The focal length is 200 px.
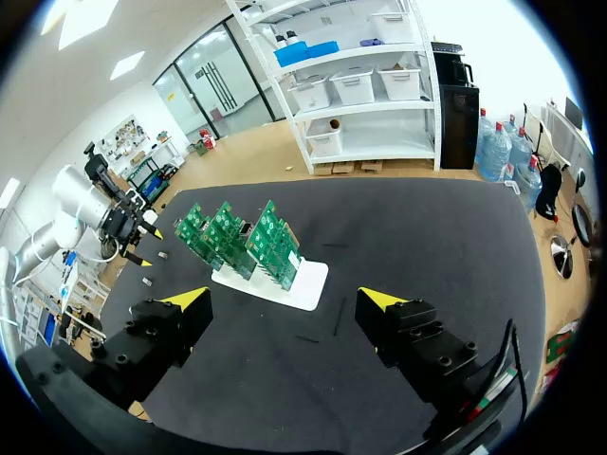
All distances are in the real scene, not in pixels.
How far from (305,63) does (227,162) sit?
2.084m

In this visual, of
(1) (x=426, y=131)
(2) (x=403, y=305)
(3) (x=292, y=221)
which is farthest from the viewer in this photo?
(1) (x=426, y=131)

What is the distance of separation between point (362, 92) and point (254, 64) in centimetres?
252.8

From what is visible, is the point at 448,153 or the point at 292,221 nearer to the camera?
the point at 292,221

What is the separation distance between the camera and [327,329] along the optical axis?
239 millimetres

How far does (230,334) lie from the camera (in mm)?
282

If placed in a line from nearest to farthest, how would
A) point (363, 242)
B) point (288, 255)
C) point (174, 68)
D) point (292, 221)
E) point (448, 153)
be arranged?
point (288, 255) < point (363, 242) < point (292, 221) < point (448, 153) < point (174, 68)

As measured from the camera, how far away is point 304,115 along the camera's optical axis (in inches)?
53.44

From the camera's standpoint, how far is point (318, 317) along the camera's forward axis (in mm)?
257

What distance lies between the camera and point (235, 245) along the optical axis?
0.925 ft

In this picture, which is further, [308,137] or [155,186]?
[155,186]

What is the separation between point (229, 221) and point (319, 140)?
1436 millimetres

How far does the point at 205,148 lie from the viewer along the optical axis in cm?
371.2

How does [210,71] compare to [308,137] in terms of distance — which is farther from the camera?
[210,71]

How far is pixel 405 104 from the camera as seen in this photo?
1003mm

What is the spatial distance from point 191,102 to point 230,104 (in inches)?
40.63

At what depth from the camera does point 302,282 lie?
0.301 meters

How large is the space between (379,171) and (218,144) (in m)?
3.360

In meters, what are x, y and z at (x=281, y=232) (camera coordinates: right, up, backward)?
(-0.012, -0.015, -0.248)

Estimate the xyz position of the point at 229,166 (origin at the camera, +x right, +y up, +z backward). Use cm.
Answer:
(-85.2, 76.4, -264.5)

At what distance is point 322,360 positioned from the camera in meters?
0.211

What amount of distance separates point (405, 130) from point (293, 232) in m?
1.730

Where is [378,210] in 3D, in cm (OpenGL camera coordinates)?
(16.0, 1.8, -34.0)
